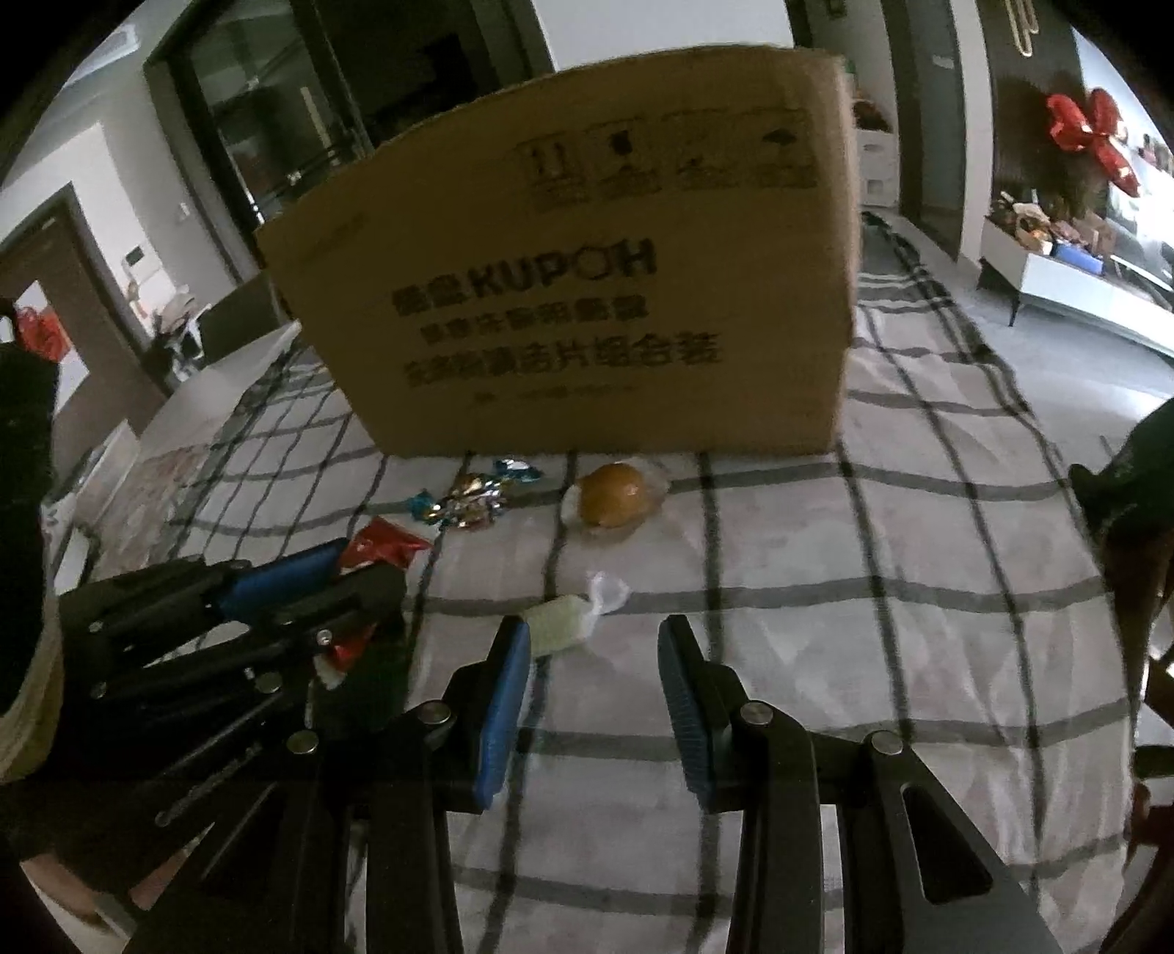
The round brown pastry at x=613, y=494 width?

26 millimetres

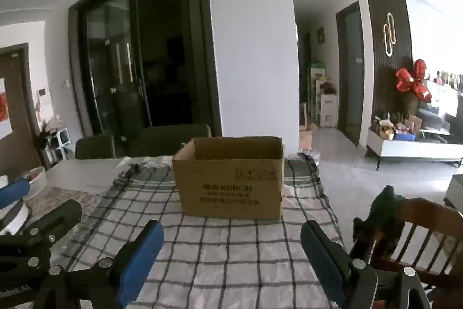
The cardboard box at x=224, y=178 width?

225 millimetres

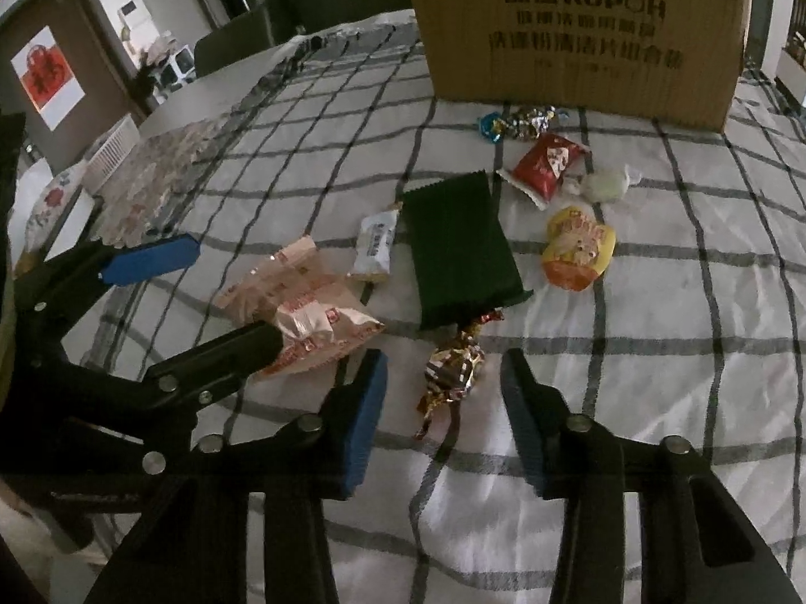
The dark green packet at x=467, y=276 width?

46 millimetres

